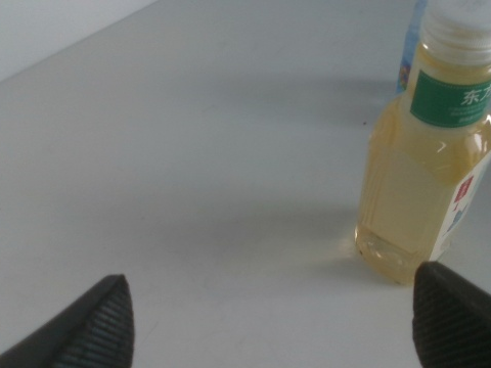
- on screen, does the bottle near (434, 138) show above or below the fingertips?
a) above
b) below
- a
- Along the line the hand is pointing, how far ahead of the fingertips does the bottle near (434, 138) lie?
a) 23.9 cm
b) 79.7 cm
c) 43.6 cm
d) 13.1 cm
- d
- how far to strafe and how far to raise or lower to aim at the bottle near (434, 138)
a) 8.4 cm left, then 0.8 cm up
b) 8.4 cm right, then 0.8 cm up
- b
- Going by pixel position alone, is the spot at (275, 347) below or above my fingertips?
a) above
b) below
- b
